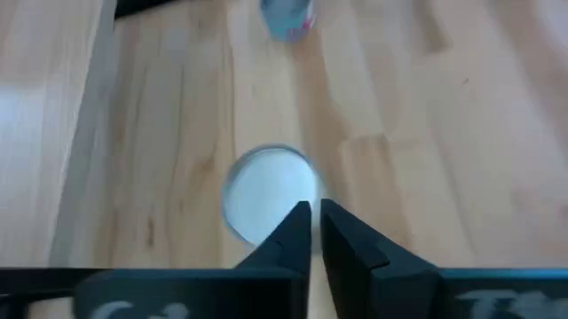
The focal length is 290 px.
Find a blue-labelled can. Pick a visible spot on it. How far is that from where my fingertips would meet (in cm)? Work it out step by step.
Where the fingertips would meet: at (313, 212), depth ≈ 11.0 cm
Blue-labelled can: at (288, 16), depth ≈ 32.8 cm
Ahead = object depth − fingertip depth = 32.8 − 11.0 = 21.8 cm
Right of the fingertips ≈ -0.8 cm
Down from the fingertips ≈ -18.7 cm
Distance = √(ahead² + right² + down²) = √(21.8² + (-0.8)² + (-18.7)²) = 28.7 cm
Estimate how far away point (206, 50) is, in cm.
37.8
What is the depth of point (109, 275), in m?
0.035
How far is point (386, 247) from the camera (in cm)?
6.8
